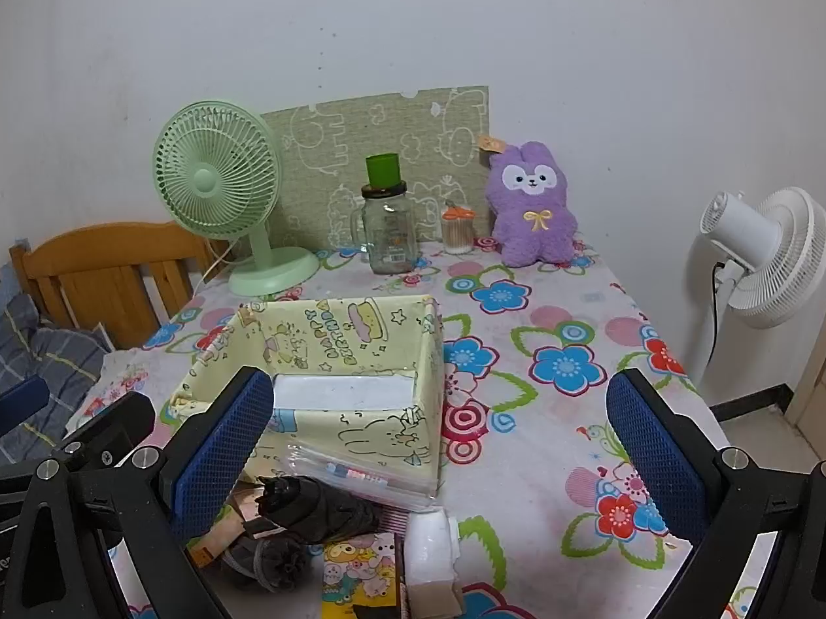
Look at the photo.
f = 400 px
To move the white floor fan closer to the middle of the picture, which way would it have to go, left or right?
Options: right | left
left
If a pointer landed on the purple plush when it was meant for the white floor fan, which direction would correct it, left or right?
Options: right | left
right
